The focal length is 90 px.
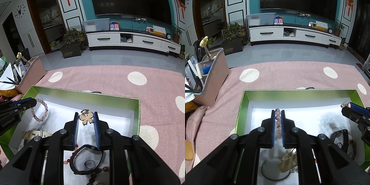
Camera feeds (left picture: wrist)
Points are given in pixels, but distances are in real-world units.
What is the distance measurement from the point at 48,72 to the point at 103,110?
0.347m

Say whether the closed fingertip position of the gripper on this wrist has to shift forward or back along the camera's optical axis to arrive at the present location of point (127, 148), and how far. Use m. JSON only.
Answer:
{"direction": "back", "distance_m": 0.066}

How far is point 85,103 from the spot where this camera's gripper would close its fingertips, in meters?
0.063

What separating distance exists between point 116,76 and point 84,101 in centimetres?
16.9

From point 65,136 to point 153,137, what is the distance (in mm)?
186

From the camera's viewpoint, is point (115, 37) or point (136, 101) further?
point (115, 37)

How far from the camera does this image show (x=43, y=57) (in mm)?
2015

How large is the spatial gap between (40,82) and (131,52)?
1571mm

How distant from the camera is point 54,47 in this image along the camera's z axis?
2.465m

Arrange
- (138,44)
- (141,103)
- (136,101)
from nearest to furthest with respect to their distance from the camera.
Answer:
1. (136,101)
2. (141,103)
3. (138,44)

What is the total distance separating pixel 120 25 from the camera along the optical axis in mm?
1308

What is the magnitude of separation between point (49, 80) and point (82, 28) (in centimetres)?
172.0

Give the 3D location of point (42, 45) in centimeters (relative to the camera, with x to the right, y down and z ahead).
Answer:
(-141.4, -136.0, 193.6)

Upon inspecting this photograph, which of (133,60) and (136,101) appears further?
(133,60)

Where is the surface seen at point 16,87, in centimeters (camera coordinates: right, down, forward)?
(-31.8, -2.0, 26.4)

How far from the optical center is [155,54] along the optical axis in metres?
1.263

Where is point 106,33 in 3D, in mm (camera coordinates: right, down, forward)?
(263, -1008, 1254)

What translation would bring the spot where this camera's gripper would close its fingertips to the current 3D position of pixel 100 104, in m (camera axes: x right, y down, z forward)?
(0.023, -0.012, 0.047)

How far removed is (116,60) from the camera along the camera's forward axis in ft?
4.057

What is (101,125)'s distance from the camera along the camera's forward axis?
91 millimetres

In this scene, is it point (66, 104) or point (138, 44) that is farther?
point (138, 44)

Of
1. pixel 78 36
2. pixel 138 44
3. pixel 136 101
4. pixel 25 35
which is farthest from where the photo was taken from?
pixel 25 35

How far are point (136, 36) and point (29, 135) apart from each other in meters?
1.732

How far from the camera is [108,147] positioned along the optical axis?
6.4 cm

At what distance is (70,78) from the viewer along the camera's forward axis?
32.3 cm

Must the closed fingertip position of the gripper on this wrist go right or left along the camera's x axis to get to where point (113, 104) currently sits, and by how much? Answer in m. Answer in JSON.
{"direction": "right", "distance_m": 0.048}

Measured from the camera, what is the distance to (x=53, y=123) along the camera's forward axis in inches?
8.05
